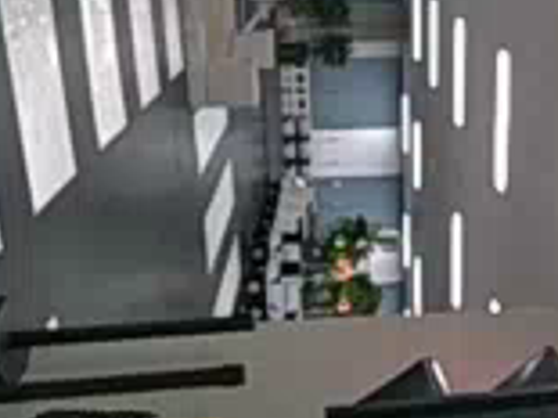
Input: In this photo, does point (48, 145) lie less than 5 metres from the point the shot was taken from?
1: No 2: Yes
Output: 2
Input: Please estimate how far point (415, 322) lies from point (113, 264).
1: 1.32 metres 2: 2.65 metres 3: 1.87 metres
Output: 3
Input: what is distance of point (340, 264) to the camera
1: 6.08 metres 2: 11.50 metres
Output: 2
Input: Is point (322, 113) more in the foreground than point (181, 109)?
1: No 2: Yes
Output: 1
